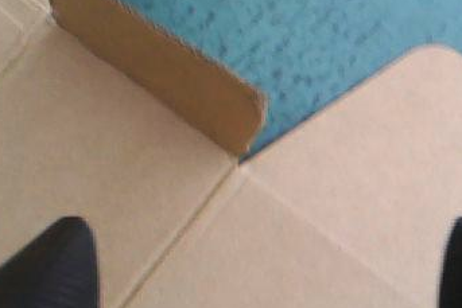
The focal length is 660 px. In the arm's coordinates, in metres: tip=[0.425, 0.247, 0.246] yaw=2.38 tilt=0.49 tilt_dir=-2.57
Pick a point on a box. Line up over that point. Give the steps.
Box: at (271, 279)
Spot straight below the gripper: (213, 205)
Gap right in the picture ≈ 0.025 m
Gap up in the picture ≈ -0.030 m
Picture right, in the arm's axes = (cos(yaw), sin(yaw)) = (cos(2.38), sin(2.38)) = (-0.724, 0.690)
Picture up, in the arm's axes = (-sin(yaw), cos(yaw)) = (-0.690, -0.724)
Move = gap right · picture right + gap up · picture up = 0.025 · (-0.724, 0.690) + (-0.030) · (-0.690, -0.724) = (0.003, 0.039) m
Target = tip + move = (0.425, 0.247) + (0.003, 0.039) = (0.428, 0.286) m
Distance to move = √(0.003² + 0.039²) = 0.039 m
Lined up already (within 0.02 m)? 0.039 ≥ 0.02, so no
